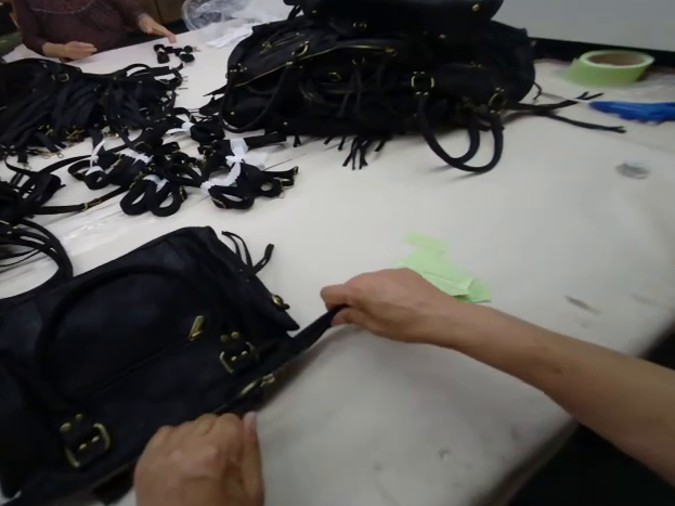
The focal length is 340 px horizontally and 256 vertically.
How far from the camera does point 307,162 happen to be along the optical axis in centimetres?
62.0

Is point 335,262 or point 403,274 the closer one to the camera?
point 403,274

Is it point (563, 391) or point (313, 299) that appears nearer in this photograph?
point (563, 391)

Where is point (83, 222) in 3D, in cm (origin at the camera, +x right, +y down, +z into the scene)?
(-42.1, -5.7, 48.1)

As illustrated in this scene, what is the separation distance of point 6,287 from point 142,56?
1.211 m

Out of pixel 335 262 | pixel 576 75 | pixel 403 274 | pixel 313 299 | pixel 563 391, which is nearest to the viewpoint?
pixel 563 391

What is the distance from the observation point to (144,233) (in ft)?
1.611

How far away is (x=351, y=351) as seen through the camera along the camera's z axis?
418 mm

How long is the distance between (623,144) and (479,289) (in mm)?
461

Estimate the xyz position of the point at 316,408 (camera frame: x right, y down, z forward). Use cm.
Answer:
(-2.8, 19.2, 38.1)

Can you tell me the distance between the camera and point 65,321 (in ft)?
1.019

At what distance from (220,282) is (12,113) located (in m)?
0.824

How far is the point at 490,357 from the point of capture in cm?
33.4

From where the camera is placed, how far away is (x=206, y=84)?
0.848m

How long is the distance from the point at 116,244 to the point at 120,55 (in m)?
1.220

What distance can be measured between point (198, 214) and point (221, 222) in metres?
0.048

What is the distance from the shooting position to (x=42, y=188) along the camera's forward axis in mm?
471

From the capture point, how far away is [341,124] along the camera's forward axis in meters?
0.615

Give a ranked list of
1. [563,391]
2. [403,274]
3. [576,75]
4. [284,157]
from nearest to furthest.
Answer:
[563,391] < [403,274] < [284,157] < [576,75]

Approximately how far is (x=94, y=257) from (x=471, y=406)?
0.502m

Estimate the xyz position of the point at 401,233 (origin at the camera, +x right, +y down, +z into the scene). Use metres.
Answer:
(0.082, -0.040, 0.529)

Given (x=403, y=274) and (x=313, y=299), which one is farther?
(x=313, y=299)

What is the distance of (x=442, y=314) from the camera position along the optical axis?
1.120ft
